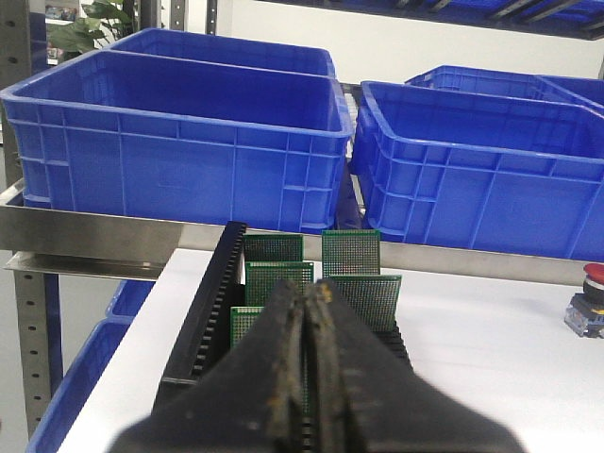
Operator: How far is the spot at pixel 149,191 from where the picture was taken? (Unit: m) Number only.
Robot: 0.599
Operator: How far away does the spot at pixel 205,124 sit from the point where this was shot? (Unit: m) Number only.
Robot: 0.553
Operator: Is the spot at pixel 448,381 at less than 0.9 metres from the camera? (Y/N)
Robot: Y
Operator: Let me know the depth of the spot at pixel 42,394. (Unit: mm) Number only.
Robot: 844
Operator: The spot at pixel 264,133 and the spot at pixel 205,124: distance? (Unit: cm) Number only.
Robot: 7.1
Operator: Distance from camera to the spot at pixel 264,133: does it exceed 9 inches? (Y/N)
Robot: Y
